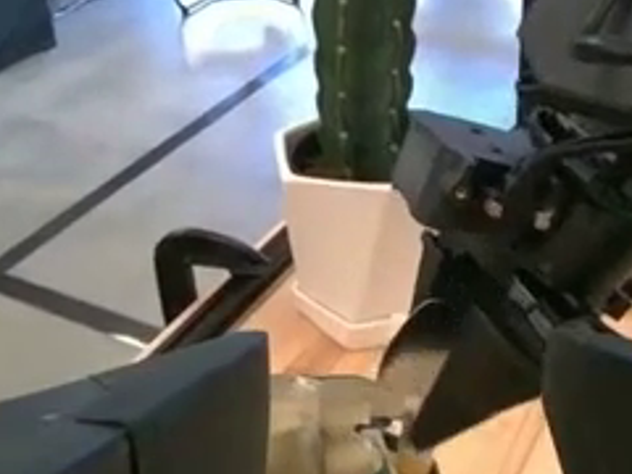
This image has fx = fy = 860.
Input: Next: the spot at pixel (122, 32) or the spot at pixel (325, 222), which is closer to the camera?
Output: the spot at pixel (325, 222)
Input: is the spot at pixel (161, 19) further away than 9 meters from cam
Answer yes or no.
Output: no
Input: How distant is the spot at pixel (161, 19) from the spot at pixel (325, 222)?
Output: 3.50 meters
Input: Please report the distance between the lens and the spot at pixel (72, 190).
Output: 2.61 meters
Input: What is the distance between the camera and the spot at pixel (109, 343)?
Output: 1.99 meters
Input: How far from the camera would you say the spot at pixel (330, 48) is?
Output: 0.55 meters
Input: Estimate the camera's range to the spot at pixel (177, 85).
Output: 3.25 meters
